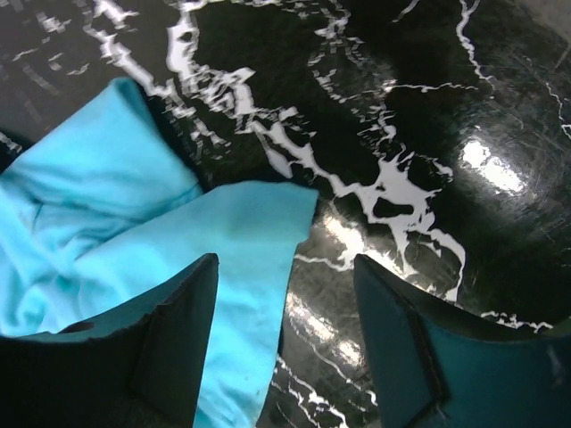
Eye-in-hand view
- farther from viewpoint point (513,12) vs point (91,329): point (513,12)
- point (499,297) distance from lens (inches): 6.2
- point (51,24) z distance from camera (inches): 6.8
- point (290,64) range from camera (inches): 5.8
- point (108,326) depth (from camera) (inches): 3.0
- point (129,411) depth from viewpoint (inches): 2.8
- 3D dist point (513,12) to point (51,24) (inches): 8.1
